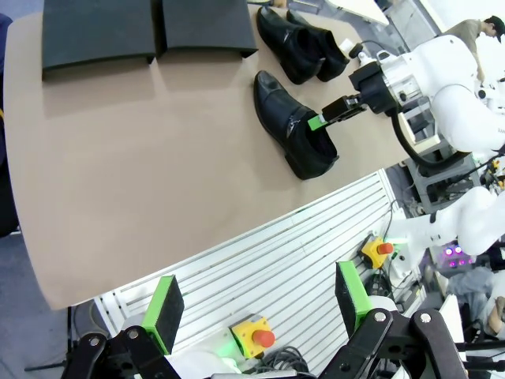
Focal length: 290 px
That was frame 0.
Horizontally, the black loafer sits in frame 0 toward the right.
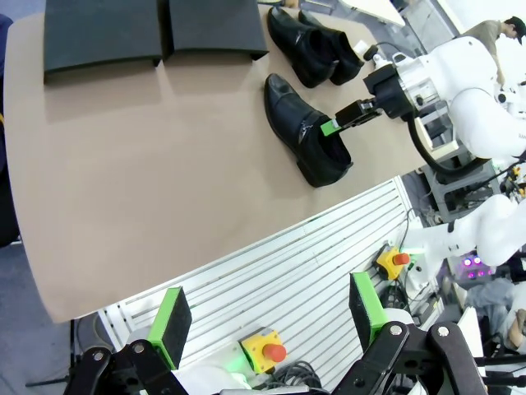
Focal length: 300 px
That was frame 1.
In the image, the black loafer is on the right.
